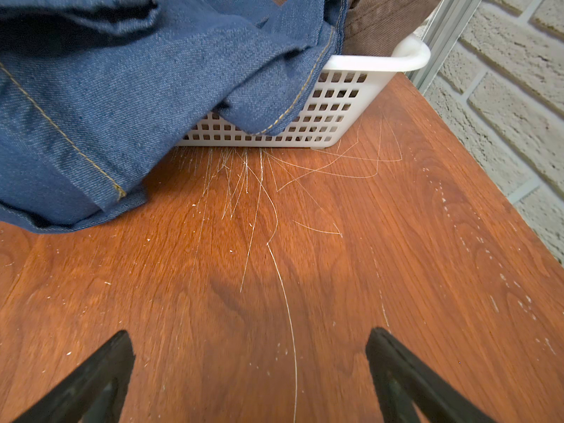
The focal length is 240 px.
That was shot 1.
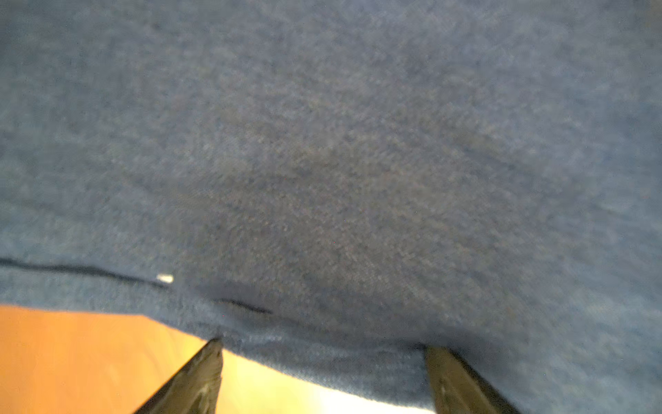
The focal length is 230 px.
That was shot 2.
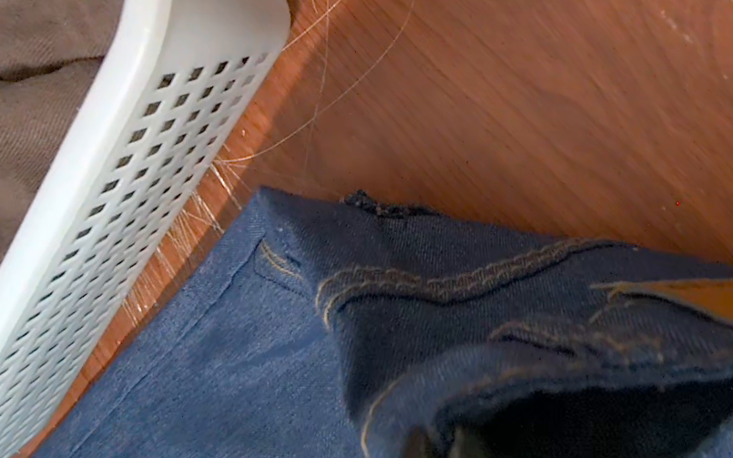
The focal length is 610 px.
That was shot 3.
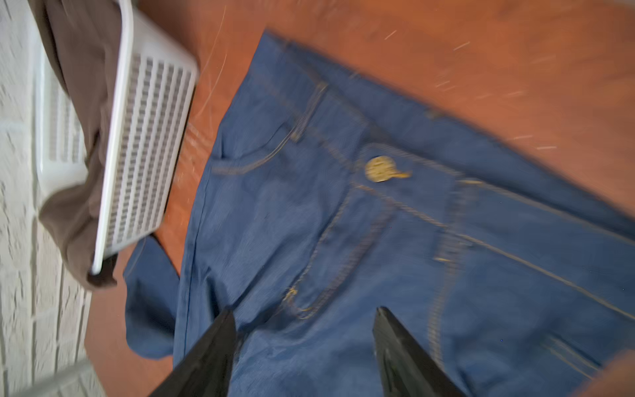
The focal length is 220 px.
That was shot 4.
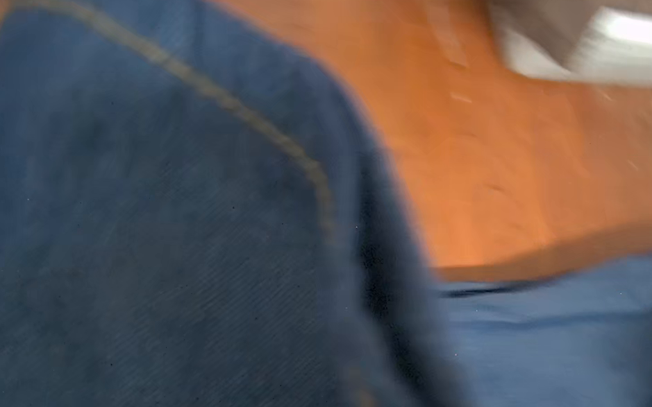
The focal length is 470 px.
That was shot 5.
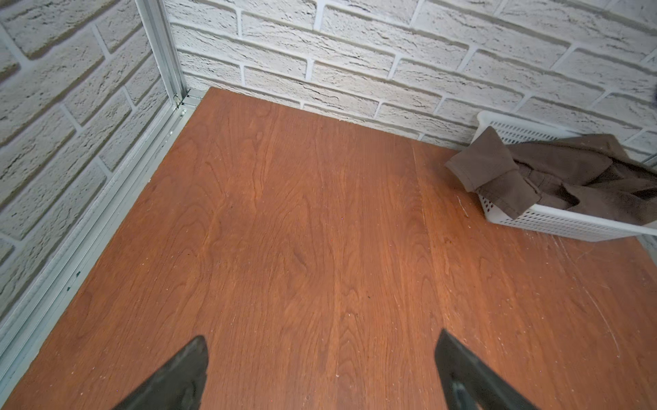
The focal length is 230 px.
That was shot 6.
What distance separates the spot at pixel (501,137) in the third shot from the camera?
The photo places the spot at pixel (501,137) in the third shot at a depth of 0.215 metres.
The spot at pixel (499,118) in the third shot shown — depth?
The depth of the spot at pixel (499,118) in the third shot shown is 0.213 metres.
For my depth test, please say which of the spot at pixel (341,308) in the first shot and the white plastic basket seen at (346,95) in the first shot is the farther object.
When the spot at pixel (341,308) in the first shot and the white plastic basket seen at (346,95) in the first shot are compared by camera distance, the farther is the white plastic basket seen at (346,95) in the first shot.
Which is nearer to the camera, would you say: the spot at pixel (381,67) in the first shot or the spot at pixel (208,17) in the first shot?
When the spot at pixel (381,67) in the first shot and the spot at pixel (208,17) in the first shot are compared by distance to the camera, the closer is the spot at pixel (208,17) in the first shot.
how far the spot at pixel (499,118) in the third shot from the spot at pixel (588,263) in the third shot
The spot at pixel (499,118) in the third shot and the spot at pixel (588,263) in the third shot are 0.056 metres apart.
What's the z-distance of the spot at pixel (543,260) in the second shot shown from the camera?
The camera sees the spot at pixel (543,260) in the second shot shown at a depth of 0.085 metres.
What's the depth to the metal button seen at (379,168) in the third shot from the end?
Seen from the camera, the metal button seen at (379,168) in the third shot from the end lies at a depth of 0.200 metres.
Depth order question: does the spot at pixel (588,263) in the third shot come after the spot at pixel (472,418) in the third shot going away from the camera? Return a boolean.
true
